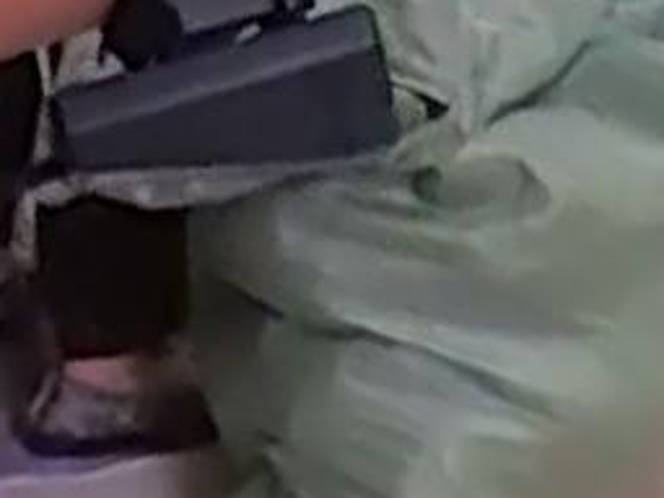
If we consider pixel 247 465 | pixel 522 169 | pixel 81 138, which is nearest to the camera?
pixel 81 138

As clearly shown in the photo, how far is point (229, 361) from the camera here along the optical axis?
152.8 centimetres

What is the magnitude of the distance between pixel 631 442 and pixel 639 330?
0.167m

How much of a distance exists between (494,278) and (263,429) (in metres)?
0.227

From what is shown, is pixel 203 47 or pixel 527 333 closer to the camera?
pixel 203 47

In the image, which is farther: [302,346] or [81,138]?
[302,346]

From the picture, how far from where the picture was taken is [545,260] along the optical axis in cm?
140.7

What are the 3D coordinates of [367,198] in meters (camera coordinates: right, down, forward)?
(0.024, -0.034, 1.364)

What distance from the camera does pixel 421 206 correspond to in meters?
1.349

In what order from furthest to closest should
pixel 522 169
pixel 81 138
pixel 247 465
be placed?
pixel 247 465 → pixel 522 169 → pixel 81 138

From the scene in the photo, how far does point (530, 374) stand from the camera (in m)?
1.402

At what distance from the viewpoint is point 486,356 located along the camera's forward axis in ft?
4.574

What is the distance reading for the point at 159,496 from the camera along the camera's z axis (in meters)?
1.597

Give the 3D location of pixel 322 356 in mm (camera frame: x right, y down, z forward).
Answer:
(-6, 76, 1432)

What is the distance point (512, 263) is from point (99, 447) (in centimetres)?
45.8

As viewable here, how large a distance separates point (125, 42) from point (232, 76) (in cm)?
2.3

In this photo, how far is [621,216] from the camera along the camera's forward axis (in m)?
1.472

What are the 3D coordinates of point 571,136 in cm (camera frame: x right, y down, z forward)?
(17.6, -8.3, 149.1)

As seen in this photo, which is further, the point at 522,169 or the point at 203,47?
the point at 522,169

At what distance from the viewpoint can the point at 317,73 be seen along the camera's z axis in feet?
1.356

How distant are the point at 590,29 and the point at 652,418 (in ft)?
1.109

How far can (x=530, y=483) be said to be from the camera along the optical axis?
1454mm

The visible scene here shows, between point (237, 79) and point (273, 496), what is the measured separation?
1.113 metres
